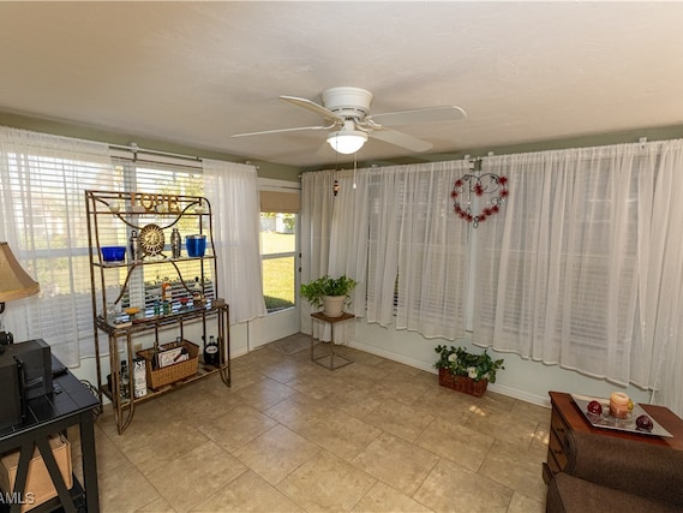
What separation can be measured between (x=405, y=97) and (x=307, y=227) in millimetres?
2896

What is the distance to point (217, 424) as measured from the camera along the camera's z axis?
8.94ft

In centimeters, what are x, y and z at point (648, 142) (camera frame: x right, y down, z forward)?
(222, -83, 253)

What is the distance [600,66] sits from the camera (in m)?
1.52

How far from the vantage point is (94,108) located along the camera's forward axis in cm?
219

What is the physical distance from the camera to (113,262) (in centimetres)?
264

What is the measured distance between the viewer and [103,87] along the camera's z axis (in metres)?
1.82

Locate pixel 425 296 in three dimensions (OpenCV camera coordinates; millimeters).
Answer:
(876, 415, 3631)

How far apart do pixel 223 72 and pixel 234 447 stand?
2405 millimetres

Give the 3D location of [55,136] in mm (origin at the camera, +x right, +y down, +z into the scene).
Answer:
(-2081, -873, 2468)

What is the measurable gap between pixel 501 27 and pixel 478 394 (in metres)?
3.02

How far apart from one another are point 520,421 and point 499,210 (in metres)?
1.80

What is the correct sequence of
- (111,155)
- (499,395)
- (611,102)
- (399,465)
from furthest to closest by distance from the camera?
(499,395)
(111,155)
(399,465)
(611,102)

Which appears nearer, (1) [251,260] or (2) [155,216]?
(2) [155,216]

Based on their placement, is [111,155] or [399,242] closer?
[111,155]

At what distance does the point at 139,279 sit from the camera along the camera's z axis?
10.2 ft

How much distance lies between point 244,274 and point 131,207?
136cm

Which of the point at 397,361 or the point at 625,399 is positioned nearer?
the point at 625,399

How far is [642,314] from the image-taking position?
102 inches

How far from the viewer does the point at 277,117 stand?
7.52 ft

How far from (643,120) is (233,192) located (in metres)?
3.44

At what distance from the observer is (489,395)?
3.31 metres

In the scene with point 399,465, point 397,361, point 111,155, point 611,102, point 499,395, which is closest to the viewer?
point 611,102
